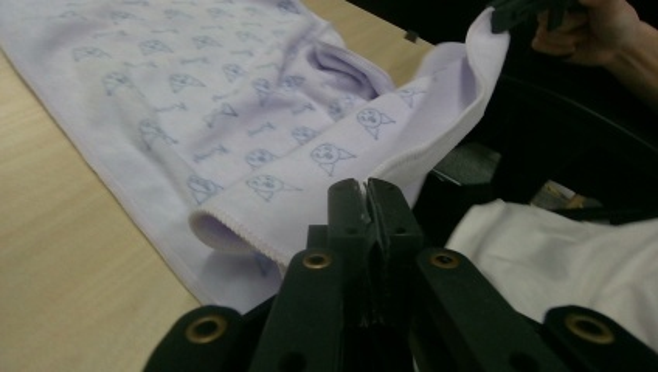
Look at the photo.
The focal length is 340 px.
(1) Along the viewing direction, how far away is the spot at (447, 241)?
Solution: 32.5 cm
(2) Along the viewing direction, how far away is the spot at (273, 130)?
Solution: 29.0 cm
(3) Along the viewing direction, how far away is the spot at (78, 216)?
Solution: 19.2 cm
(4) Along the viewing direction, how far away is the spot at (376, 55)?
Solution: 47.6 cm
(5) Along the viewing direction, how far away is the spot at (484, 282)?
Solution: 6.2 cm
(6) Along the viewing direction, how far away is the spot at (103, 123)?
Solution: 23.9 cm
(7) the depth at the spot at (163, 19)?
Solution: 36.5 cm
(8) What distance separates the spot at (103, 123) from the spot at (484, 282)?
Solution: 26.7 cm
